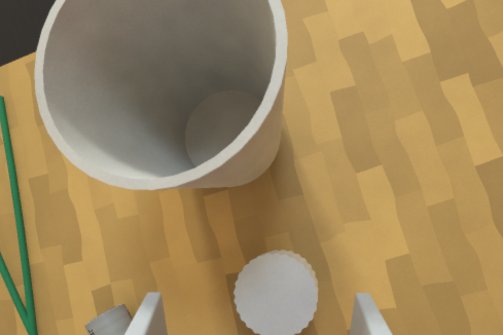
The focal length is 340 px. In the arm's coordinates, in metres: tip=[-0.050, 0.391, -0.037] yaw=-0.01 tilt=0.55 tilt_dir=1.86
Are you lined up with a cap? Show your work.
Cap: at (277, 294)
Spot straight below the gripper: (267, 303)
Error right in the image ≈ 0.005 m
Error up in the image ≈ 0.004 m
Image right, in the arm's axes = (cos(yaw), sin(yaw)) = (cos(-0.01), sin(-0.01)) = (1.000, -0.010)
Image up, in the arm's axes = (-sin(yaw), cos(yaw)) = (0.010, 1.000)
Move = error right × image right + error up × image up = 0.005 × (1.000, -0.010) + 0.004 × (0.010, 1.000) = (0.005, 0.004) m
Goal = tip + move = (-0.050, 0.391) + (0.005, 0.004) = (-0.045, 0.395) m
Distance to move = √(0.005² + 0.004²) = 0.006 m
Lined up (within 0.02 m)? 0.006 < 0.02, so yes
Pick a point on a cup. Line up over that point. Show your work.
Cup: at (166, 69)
Spot straight below the gripper: (267, 303)
Error right in the image ≈ -0.043 m
Error up in the image ≈ 0.103 m
Image right, in the arm's axes = (cos(yaw), sin(yaw)) = (cos(-0.01), sin(-0.01)) = (1.000, -0.010)
Image up, in the arm's axes = (-sin(yaw), cos(yaw)) = (0.010, 1.000)
Move = error right × image right + error up × image up = -0.043 × (1.000, -0.010) + 0.103 × (0.010, 1.000) = (-0.042, 0.103) m
Goal = tip + move = (-0.050, 0.391) + (-0.042, 0.103) = (-0.092, 0.494) m
Distance to move = √((-0.042)² + 0.103²) = 0.111 m
Already lined up (within 0.02 m)? 0.111 ≥ 0.02, so no
